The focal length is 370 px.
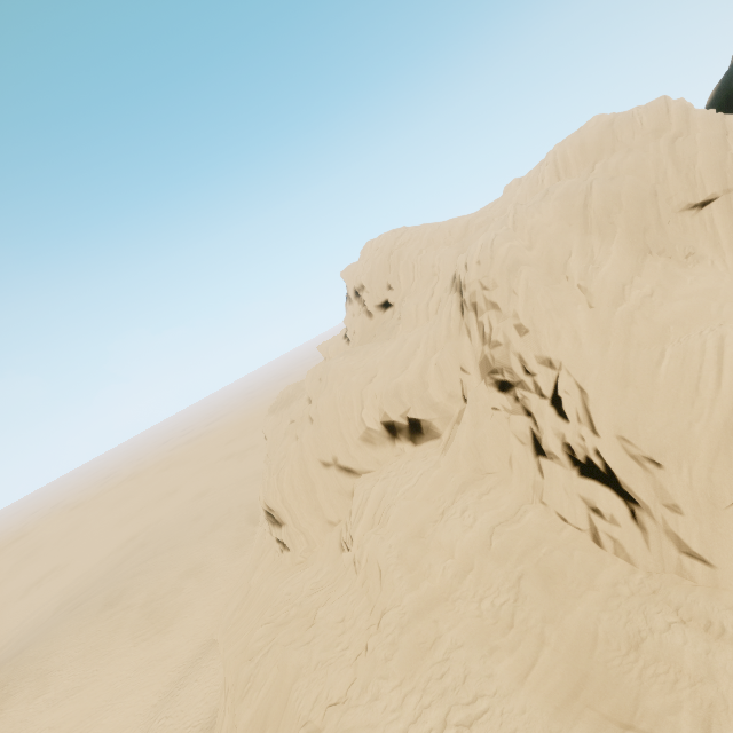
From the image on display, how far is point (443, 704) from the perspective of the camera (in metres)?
9.94

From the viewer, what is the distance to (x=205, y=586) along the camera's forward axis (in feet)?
141

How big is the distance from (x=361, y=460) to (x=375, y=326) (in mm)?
13160

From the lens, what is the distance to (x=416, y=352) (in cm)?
2127

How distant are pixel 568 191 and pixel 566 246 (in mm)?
4760

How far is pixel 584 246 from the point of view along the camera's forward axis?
19.4 meters

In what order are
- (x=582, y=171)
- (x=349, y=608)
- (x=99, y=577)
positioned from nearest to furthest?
(x=349, y=608) < (x=582, y=171) < (x=99, y=577)

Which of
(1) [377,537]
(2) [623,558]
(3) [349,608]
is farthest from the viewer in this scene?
(1) [377,537]

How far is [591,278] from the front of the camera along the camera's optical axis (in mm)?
17516

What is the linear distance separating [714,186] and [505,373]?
16.0m

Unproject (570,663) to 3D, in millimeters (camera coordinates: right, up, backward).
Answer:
(5779, -8401, -10359)

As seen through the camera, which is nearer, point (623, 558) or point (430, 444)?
point (623, 558)

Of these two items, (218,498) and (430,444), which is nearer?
(430,444)

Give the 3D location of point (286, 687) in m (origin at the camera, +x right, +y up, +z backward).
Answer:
(-2.89, -11.66, -13.30)

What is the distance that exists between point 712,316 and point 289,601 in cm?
2342

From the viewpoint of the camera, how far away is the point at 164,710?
28.3m

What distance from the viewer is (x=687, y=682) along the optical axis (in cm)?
938

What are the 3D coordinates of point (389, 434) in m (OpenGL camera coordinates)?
(1.37, -3.97, -21.34)

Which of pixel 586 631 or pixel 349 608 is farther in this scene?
pixel 349 608

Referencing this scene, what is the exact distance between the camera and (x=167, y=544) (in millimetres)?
62500

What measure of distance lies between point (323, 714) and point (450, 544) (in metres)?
6.83

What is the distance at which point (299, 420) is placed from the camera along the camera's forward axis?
25562 mm

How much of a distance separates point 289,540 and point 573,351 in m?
20.7
